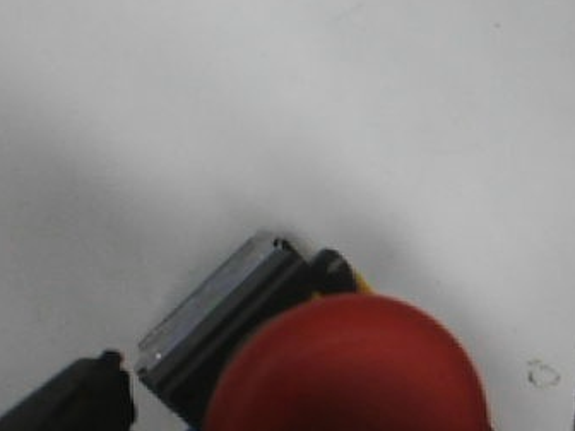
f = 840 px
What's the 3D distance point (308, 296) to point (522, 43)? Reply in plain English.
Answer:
The real-world distance between point (308, 296) and point (522, 43) is approximately 0.085 meters.
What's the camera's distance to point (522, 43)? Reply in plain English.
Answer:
Point (522, 43) is at a depth of 0.193 meters.
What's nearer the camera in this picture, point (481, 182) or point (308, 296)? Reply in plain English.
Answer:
Of point (481, 182) and point (308, 296), the lower depth value goes to point (308, 296).
